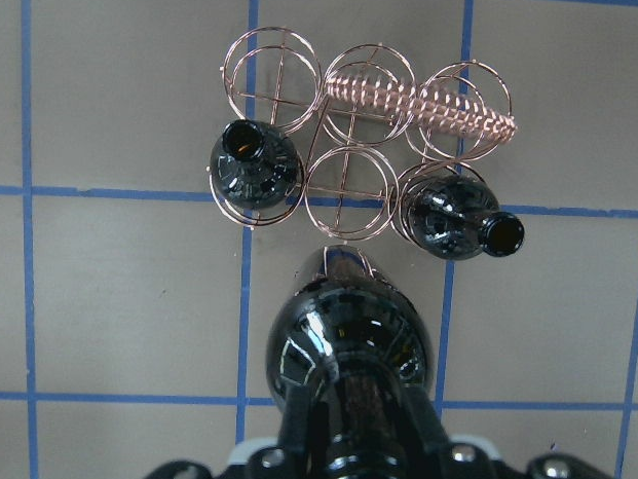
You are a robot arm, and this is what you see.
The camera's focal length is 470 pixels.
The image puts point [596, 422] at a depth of 23.1 inches.
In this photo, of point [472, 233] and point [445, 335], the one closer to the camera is point [472, 233].
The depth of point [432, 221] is 15.2 inches.
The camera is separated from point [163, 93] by 20.5 inches.
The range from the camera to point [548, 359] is 22.7 inches.
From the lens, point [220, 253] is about 21.5 inches away.
